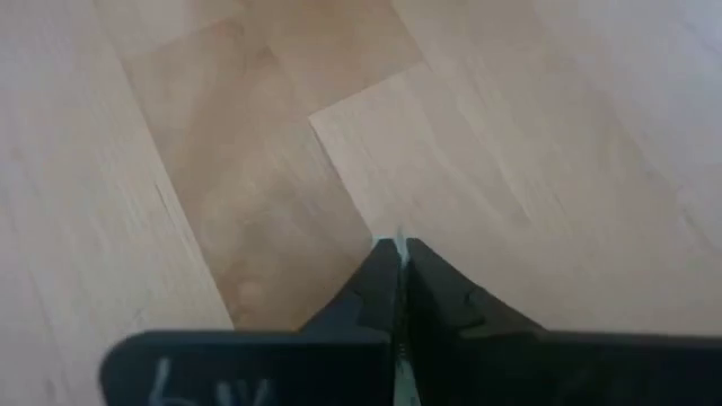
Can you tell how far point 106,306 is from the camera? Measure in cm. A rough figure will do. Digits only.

10

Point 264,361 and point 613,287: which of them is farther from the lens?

point 613,287

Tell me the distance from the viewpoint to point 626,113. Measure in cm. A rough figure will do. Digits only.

12

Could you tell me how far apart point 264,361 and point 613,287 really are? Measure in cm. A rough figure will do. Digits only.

11

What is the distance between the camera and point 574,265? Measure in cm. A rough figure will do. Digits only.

10

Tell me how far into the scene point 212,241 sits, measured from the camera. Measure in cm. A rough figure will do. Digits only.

10

